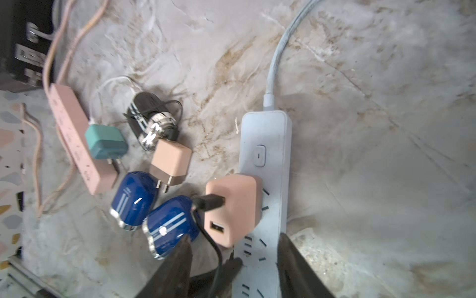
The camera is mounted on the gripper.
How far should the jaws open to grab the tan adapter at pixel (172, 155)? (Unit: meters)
0.045 meters.
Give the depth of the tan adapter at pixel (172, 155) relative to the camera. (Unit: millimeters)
197 millimeters.
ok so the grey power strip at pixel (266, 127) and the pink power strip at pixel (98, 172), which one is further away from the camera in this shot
The pink power strip.
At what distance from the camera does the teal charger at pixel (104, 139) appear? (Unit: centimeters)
24.4 centimeters.
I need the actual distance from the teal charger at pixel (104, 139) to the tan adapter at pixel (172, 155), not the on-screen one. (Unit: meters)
0.128 meters.
